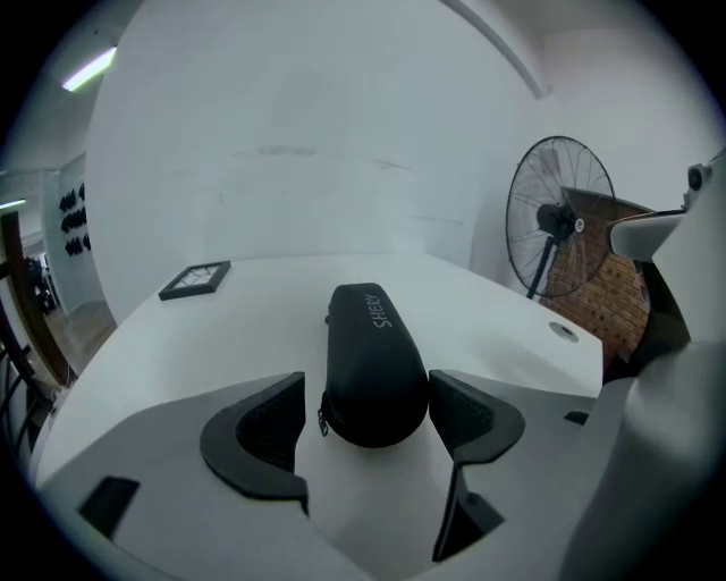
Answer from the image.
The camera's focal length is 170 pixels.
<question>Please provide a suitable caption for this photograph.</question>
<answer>A wide-angle view from a gripper shows its two jaws reaching across a white table in an indoor room.</answer>
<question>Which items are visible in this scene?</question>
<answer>The scene contains a black zippered case, a dark-framed square object, a white table, a fan, a brick surface, a ceiling light and a pair of gripper jaws.</answer>
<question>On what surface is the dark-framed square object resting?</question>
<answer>The dark-framed square object is resting on the white table.</answer>
<question>What is the depth value of the case located at (371, 364)?</question>
<answer>10.4 centimetres</answer>
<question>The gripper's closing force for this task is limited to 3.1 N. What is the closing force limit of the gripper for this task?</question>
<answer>The gripper's closing force is limited to 3.1 N.</answer>
